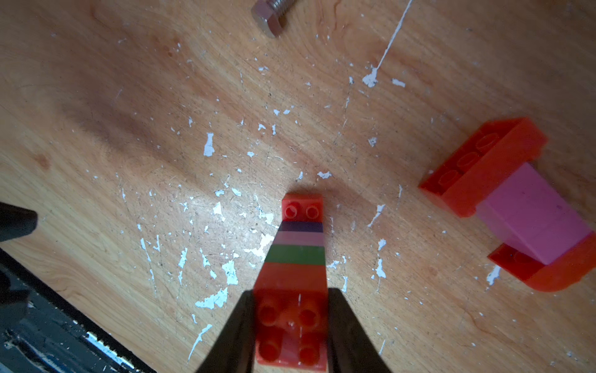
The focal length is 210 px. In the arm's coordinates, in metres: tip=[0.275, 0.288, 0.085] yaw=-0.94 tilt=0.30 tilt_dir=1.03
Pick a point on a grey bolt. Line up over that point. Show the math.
Grey bolt: pixel (270, 13)
Going straight down, the gripper lands at: (293, 301)
Error right in the picture ~ -0.023 m
Error up in the picture ~ 0.141 m
Picture right, in the arm's axes = (cos(yaw), sin(yaw)) = (cos(-0.94), sin(-0.94)) = (0.590, -0.808)
Picture up, in the arm's axes = (-sin(yaw), cos(yaw)) = (0.808, 0.590)
Move = error right * picture right + error up * picture up = -0.023 * (0.590, -0.808) + 0.141 * (0.808, 0.590) = (0.100, 0.102) m
Target = tip + move = (0.275, 0.288) + (0.100, 0.102) = (0.375, 0.390) m
Distance to move = sqrt(0.100**2 + 0.102**2) = 0.143 m
Lined up before the move (within 0.02 m)? 0.143 >= 0.02, so no
